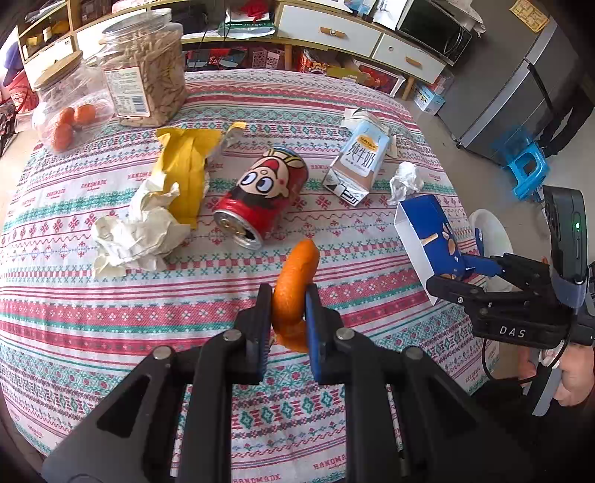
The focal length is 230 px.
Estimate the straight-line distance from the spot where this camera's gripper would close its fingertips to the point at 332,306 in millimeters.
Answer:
83

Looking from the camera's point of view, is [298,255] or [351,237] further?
[351,237]

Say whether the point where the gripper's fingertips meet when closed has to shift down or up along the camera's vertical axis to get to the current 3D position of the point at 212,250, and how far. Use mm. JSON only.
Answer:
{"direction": "up", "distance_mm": 20}

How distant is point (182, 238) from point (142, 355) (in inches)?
4.12

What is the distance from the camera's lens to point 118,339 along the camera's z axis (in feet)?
0.453

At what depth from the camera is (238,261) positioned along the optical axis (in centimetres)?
19.5

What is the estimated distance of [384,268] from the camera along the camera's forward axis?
22.2cm

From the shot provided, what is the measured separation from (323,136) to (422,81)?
1.255 m

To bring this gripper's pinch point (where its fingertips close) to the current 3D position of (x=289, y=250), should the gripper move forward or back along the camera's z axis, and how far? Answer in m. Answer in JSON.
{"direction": "forward", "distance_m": 0.080}

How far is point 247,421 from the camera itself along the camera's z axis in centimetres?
13.3

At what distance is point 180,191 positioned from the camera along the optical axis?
18.2 cm

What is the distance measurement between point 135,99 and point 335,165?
0.807 ft

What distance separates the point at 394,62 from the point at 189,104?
1139mm

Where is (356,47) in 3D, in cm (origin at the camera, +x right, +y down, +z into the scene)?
(32.3, -87.0, 76.8)

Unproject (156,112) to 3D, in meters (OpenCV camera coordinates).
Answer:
(-0.160, -0.149, 0.217)

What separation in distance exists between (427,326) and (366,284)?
0.094 m

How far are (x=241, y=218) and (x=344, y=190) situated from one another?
0.404 ft

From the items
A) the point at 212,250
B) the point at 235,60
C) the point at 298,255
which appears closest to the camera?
the point at 298,255

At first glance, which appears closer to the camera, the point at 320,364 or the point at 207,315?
the point at 320,364

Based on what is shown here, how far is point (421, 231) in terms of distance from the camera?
0.586 ft

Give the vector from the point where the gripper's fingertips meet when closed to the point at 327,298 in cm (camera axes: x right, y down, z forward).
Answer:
(3.6, 2.4, 6.7)

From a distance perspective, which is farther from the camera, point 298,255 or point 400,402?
point 298,255

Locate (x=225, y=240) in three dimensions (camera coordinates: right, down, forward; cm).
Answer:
(-5.5, 0.6, 19.8)

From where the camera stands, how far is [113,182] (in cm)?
19.4

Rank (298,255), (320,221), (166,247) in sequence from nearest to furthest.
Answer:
(298,255) → (166,247) → (320,221)

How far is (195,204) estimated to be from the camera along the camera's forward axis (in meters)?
0.190

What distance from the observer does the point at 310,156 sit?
0.265 metres
